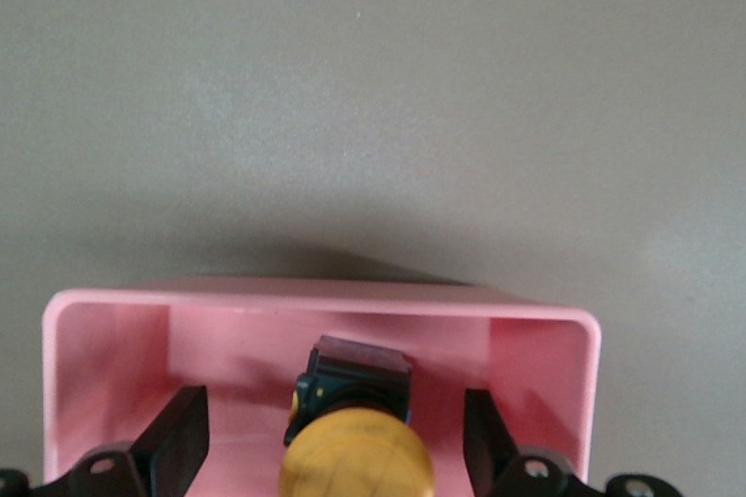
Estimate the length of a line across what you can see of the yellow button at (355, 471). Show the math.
Actual size ≈ 3.7 cm
Edges: (280, 471), (432, 471)
Size in pixels = 432 - 280 = 152 px
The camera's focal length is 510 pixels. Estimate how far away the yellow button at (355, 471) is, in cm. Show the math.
Depth = focal length * actual size / size in pixels = 510 * 3.7 / 152 = 12.4 cm
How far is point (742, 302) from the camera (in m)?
0.214
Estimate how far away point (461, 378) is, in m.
0.205
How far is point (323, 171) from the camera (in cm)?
19.8
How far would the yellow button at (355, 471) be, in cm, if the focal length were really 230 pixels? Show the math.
Depth = focal length * actual size / size in pixels = 230 * 3.7 / 152 = 5.6 cm
